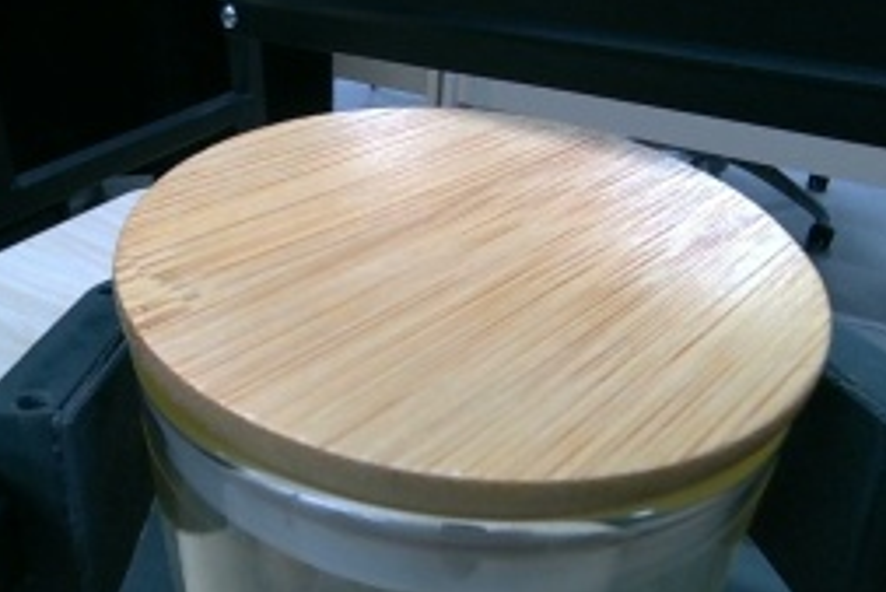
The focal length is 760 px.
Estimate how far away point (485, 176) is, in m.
0.094
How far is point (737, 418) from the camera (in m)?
0.061
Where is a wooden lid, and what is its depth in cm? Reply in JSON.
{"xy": [478, 320], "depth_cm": 7.0}
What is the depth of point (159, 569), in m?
0.270
